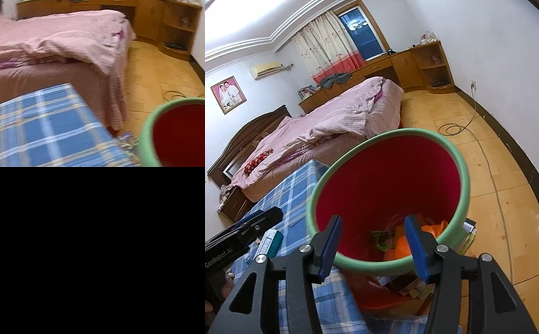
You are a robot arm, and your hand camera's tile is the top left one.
- What distance is the spot at pixel [157, 119] from the camera at? (Unit: centimetres) No need to be exact.
- 26 cm.
- Is the spot at pixel [198, 85] farther from the camera than the blue checked table at pixel [37, 134]? Answer yes or no.
- Yes.
- How far are the blue checked table at pixel [37, 134] and the pink bed at pixel [26, 52] from each other? (Unit: centimetres) No need to be exact.
- 67 cm.
- the depth at the pink bed at pixel [26, 52]? (Unit: centimetres) No need to be exact.
- 84 cm.
- Tell me: the spot at pixel [37, 49] or the spot at pixel [99, 22], which is nearer the camera?
- The spot at pixel [37, 49].
- Camera-to-spot at pixel [8, 78] range? (Unit: centimetres) No need to be exact.
- 83 cm.
